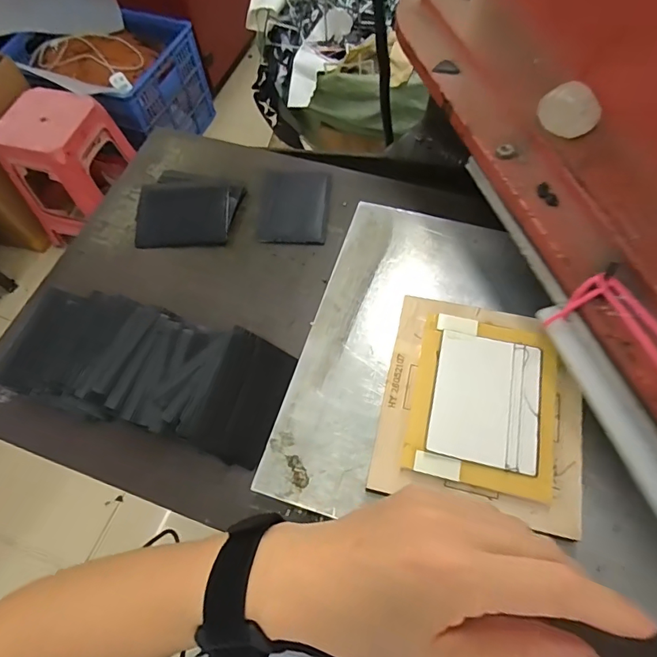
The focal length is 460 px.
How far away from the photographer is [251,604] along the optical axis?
0.209 metres

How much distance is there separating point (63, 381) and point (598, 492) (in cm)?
47.7

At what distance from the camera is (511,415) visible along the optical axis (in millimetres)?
367

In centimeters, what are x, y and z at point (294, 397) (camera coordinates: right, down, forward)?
(-3.0, 6.2, 41.4)

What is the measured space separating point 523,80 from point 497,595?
435 millimetres

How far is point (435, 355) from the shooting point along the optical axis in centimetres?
39.2

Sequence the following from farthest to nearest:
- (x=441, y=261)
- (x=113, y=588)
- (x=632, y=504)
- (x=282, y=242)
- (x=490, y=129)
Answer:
(x=282, y=242) → (x=441, y=261) → (x=490, y=129) → (x=632, y=504) → (x=113, y=588)

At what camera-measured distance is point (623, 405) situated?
0.329m

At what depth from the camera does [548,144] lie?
1.291ft

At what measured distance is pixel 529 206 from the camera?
38.0cm

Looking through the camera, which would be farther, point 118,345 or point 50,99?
point 50,99

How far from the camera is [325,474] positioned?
0.386 metres

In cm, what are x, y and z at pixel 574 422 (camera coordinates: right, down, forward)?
(19.9, 7.6, 37.3)

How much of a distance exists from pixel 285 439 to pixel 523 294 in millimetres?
261

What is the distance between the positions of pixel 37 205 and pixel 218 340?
63.50 inches

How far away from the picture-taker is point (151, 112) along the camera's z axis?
1.719m

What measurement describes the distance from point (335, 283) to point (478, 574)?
32.9cm

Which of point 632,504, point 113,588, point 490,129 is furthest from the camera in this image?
point 490,129

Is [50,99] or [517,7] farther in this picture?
[50,99]

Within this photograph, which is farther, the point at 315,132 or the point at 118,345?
the point at 315,132

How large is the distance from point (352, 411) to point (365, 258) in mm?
164

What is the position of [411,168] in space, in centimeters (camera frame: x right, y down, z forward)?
(12.3, -23.8, 68.6)

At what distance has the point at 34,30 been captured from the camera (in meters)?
1.844
